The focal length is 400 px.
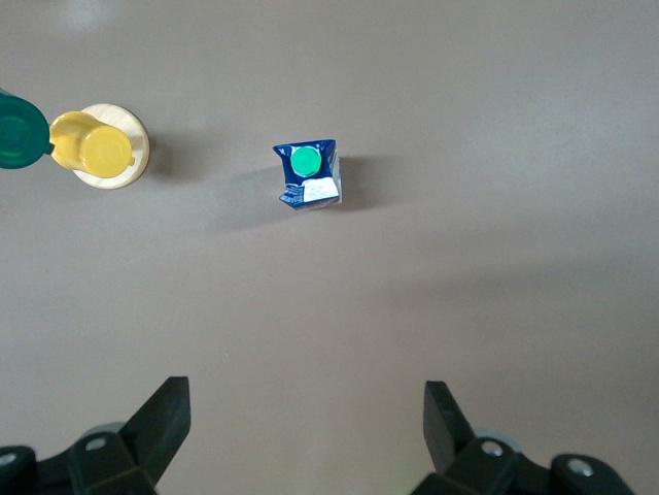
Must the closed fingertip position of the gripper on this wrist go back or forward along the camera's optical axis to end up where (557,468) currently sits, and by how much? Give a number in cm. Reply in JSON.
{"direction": "back", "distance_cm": 6.7}

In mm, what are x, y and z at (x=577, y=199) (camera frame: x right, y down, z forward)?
(388, -83, 629)

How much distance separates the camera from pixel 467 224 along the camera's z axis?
25.06 inches

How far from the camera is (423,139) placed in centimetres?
62.3

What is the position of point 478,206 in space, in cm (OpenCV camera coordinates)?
(23.1, -7.2, 63.3)

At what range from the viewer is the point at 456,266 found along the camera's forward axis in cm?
64.5

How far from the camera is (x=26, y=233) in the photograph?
0.646 m

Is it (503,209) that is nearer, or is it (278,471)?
(503,209)

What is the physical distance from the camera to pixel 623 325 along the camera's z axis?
0.651 meters

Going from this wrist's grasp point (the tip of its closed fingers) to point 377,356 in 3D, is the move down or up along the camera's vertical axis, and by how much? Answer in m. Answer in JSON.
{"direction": "down", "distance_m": 0.111}

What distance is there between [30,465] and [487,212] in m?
0.635

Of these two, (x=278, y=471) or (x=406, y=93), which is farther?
(x=278, y=471)

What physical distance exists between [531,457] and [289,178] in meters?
0.630

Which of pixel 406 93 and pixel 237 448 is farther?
pixel 237 448

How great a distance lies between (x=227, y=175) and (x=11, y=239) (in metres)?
0.372

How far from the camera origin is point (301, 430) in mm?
680

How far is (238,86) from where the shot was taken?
61.6 cm

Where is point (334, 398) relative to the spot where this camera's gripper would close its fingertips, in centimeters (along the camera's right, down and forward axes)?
(1.3, 18.5, 50.8)

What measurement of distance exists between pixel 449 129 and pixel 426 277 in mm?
236

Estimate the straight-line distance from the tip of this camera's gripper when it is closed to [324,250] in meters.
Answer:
0.485

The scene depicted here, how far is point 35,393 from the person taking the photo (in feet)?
2.224

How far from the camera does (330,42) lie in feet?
1.992

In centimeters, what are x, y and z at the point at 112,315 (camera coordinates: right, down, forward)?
(-36.7, 10.5, 66.1)

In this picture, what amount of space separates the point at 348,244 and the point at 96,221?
411 millimetres

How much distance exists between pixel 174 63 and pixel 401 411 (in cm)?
67.1
